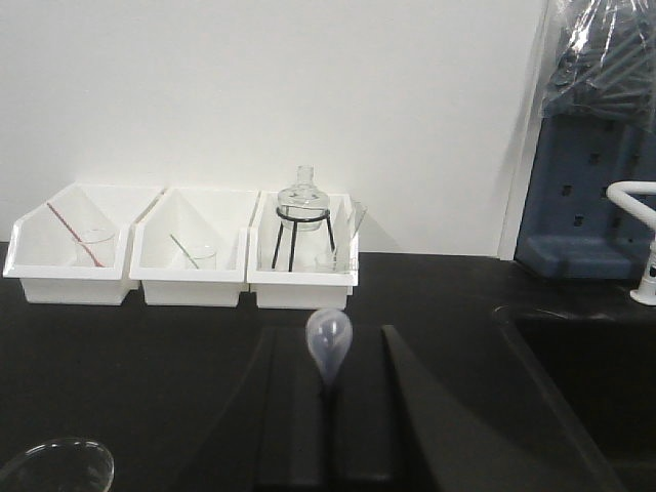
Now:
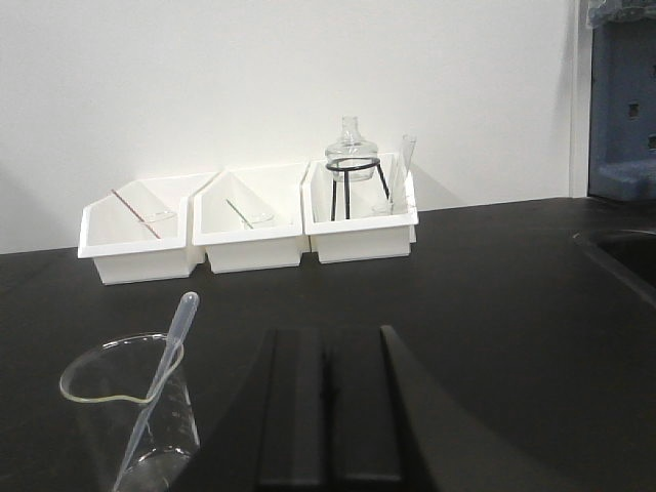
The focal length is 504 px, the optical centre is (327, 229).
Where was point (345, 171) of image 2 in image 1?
[295, 221]
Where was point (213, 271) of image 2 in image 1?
[147, 302]
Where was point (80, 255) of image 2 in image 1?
[6, 275]
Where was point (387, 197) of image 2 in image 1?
[332, 250]
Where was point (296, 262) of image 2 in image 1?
[233, 304]
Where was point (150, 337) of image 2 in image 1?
[80, 444]
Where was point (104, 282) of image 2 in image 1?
[28, 300]
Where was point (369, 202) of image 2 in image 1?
[313, 251]
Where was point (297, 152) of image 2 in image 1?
[248, 180]
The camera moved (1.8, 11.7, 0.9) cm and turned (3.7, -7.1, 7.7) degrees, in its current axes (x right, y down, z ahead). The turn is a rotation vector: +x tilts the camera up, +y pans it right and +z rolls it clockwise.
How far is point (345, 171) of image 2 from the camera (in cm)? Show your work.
Match in image 1: (295, 221)
Lens distortion: small
Without the rotation = (295, 221) rotated by (-3.7, 7.1, -7.7) degrees = (359, 254)
Parallax in y = 254 - 171 = 83 px
Pixels from centre = 254 - 229 = 25 px
Depth = (focal length * move down - pixels from centre * move ahead) / parallax = (504 * 11.7 - 25 * 0.9) / 83 = (5896.8 - 22.5) / 83 = 5874.3 / 83 = 70.8 cm
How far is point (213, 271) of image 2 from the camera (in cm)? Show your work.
Match in image 1: (147, 302)
Lens distortion: small
Without the rotation = (147, 302) rotated by (-3.7, 7.1, -7.7) degrees = (226, 351)
Parallax in y = 351 - 271 = 80 px
Pixels from centre = 351 - 229 = 122 px
Depth = (focal length * move down - pixels from centre * move ahead) / parallax = (504 * 11.7 - 122 * 0.9) / 80 = (5896.8 - 109.8) / 80 = 5787 / 80 = 72.3 cm
